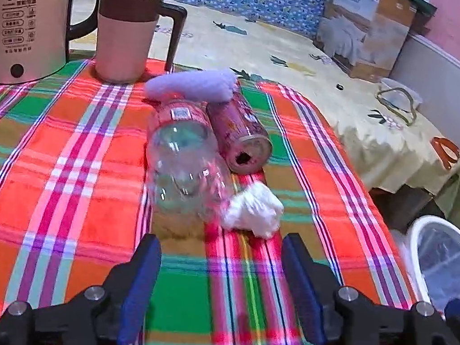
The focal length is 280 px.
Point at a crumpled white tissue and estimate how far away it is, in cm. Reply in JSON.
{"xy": [255, 209], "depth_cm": 20.1}
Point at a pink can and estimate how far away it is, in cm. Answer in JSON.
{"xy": [242, 133], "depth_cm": 25.5}
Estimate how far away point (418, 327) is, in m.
0.06
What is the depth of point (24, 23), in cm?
24.6
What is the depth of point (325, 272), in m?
0.09
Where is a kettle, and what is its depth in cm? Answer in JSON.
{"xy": [31, 7], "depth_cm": 23.9}
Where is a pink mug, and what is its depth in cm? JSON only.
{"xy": [130, 32], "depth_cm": 30.4}
